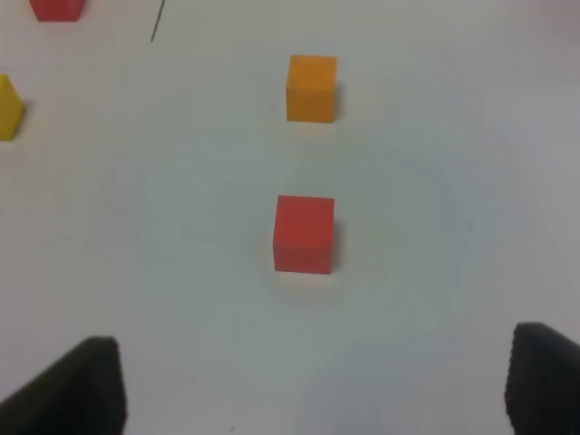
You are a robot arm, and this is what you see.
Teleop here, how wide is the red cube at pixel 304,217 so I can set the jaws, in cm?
About 3.9 cm.
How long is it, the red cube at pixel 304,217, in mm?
About 55 mm.
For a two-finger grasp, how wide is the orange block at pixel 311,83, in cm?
About 3.9 cm.
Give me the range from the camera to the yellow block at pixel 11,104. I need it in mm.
About 472 mm.
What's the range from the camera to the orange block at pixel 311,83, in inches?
About 17.8 in.
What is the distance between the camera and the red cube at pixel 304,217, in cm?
About 37.5 cm.
